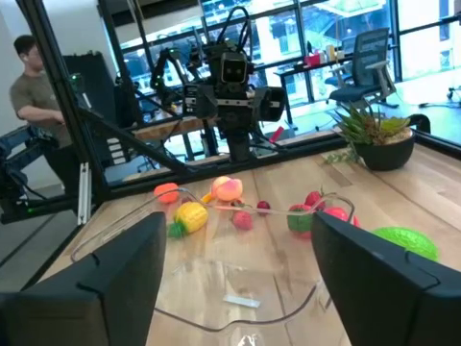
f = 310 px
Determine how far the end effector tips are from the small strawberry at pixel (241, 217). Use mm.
Around 403mm.
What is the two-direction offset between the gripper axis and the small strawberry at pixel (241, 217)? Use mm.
Right: 28mm, down: 191mm.
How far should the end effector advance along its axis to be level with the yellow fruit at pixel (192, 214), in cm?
Around 35.6cm.
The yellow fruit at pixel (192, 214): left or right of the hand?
Left.
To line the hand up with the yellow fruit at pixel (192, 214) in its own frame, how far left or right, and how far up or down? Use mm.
Left: 51mm, down: 187mm.
